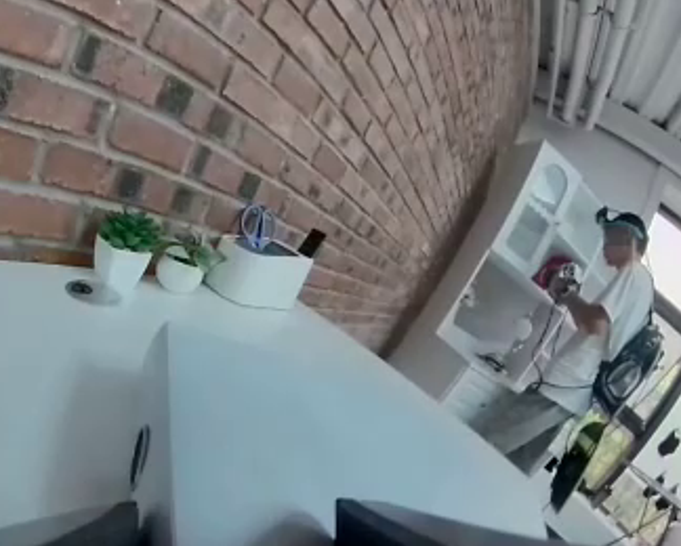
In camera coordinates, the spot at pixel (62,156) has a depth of 25.0 cm.
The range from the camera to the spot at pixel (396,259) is 135.6 cm.
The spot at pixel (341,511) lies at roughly 8.1 cm from the camera.
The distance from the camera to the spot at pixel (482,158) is 176.5 cm.
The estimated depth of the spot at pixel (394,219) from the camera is 112.1 cm.
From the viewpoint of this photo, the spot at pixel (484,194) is 223.5 cm away.
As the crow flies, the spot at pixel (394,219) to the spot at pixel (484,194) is 141.9 cm.
